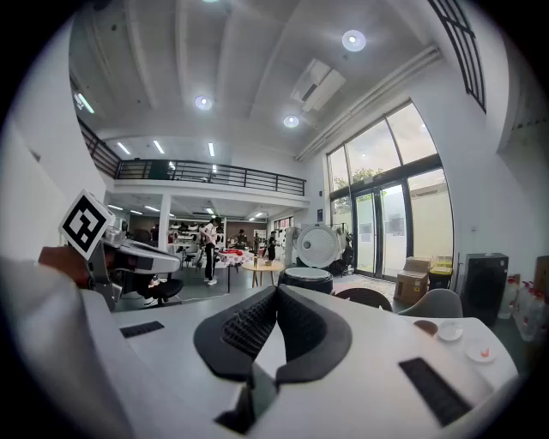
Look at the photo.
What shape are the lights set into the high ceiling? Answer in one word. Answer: Round
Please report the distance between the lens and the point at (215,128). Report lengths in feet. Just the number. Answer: 15.2
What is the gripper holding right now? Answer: Nothing
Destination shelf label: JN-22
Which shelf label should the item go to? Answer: JN-22
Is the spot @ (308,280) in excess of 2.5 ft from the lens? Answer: no
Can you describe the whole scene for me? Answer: This is a wide fisheye view of a bright, high-ceilinged room with white walls and an upper level behind a dark railing. A black gripper is in the foreground over a white table, with people and tables further back. Tall dark-framed windows and glass doors are on the right, with cardboard boxes nearby.
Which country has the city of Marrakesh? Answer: Marrakesh is in Morocco.
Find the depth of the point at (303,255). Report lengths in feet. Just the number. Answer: 2.8
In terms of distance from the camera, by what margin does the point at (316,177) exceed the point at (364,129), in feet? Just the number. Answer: 7.0
